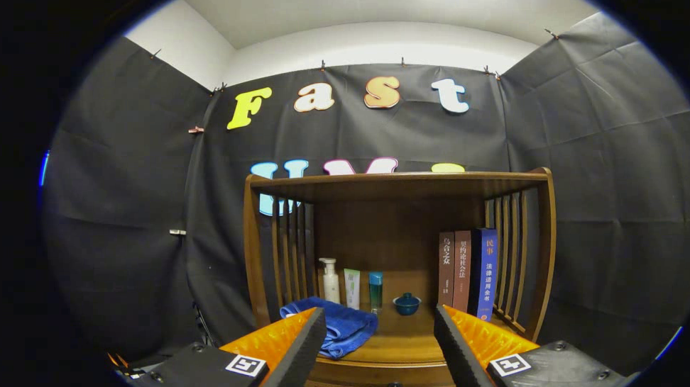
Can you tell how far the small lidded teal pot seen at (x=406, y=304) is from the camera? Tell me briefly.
Close to 51.4 cm.
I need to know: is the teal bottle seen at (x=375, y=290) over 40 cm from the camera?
yes
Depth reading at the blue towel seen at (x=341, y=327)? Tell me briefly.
Estimated at 38.8 cm.
